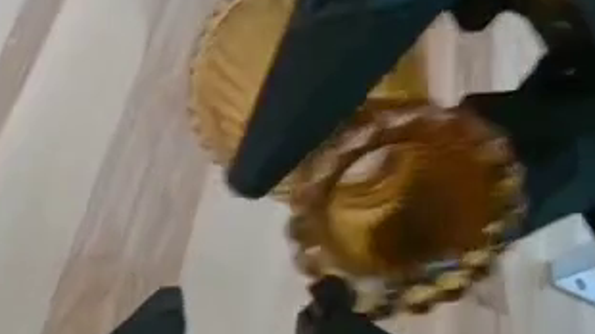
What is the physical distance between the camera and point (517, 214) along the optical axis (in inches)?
4.16

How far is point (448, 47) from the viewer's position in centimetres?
40.6

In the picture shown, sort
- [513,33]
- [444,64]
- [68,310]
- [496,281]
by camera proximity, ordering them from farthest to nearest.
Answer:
1. [513,33]
2. [444,64]
3. [496,281]
4. [68,310]

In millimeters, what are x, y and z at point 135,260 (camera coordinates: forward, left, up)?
(246, 66, -38)

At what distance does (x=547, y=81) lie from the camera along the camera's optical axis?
5.42 inches

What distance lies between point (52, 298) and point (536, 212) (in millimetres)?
176

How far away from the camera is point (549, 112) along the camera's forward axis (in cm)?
12.6

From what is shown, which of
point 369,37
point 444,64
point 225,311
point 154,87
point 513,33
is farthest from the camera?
point 513,33

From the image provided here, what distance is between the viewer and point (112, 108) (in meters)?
0.272

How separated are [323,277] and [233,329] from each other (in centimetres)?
16.3

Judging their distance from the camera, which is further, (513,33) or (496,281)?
(513,33)

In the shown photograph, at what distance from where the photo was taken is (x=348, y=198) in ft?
0.336

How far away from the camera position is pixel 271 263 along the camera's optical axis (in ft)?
0.906

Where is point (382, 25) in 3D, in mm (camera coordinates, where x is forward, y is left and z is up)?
(96, -12, 20)

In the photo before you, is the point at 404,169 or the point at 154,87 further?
the point at 154,87

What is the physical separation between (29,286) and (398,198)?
16.9cm

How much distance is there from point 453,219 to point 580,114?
35 millimetres

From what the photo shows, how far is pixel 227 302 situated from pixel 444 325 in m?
0.111

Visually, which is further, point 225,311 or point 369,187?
point 225,311

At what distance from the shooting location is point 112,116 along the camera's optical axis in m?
0.271

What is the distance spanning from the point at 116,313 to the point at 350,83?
170 millimetres

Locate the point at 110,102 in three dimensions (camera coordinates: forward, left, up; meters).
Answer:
(0.273, 0.084, 0.029)

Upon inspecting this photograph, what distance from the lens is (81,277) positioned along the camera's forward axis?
23.1cm
